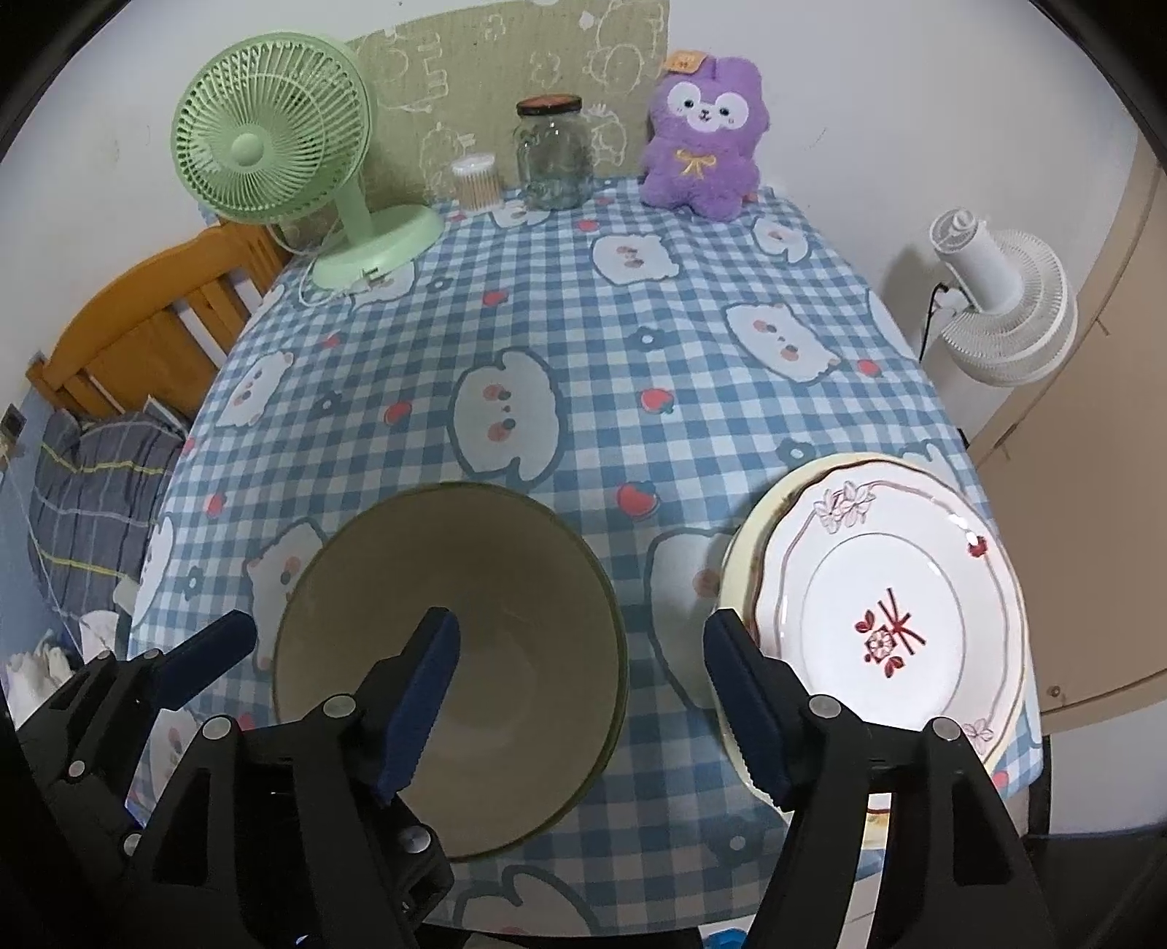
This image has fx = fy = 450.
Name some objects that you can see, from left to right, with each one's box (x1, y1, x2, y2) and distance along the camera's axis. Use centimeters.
1. cotton swab container: [450, 153, 504, 213]; 42.0 cm
2. glass jar: [514, 94, 592, 210]; 36.1 cm
3. beige round plate: [716, 453, 1023, 849]; 19.5 cm
4. white floral plate: [718, 454, 1027, 771]; 19.4 cm

